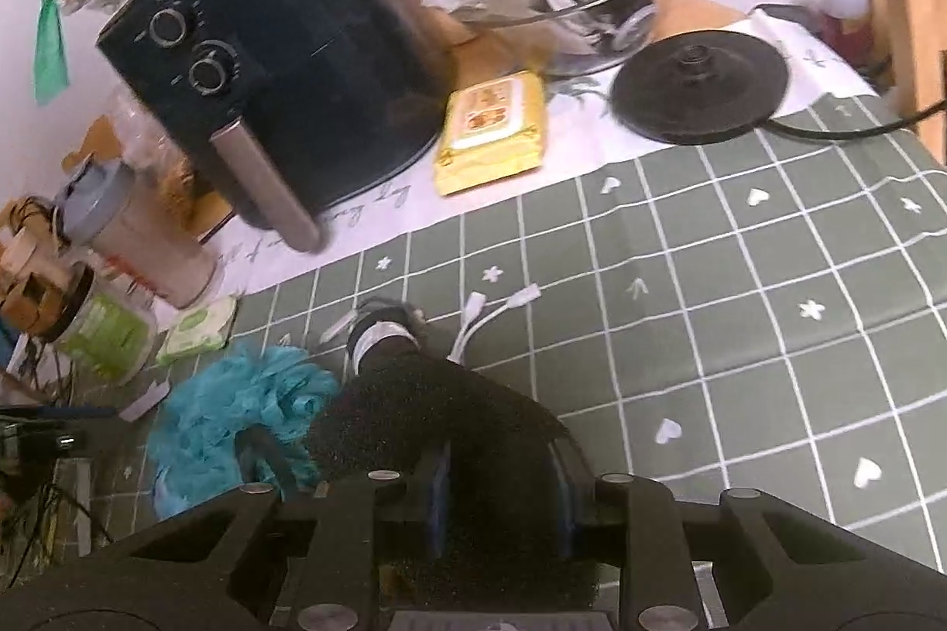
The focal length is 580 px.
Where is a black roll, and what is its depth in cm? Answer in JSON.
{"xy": [383, 334], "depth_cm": 35.4}
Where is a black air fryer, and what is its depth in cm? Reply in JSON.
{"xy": [274, 47], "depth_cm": 39.9}
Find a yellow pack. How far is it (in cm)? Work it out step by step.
Position in the image: (495, 134)
Edge pixels: (438, 146), (546, 117)
Apparent size = √((546 - 438)² + (146 - 117)²) = 112 px
True size ≈ 9.1 cm
Distance from the camera = focal length · true size / apparent size = 580 · 9.1 / 112 = 47.1 cm
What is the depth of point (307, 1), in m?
0.39
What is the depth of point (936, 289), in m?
0.26
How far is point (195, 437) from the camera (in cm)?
30.6
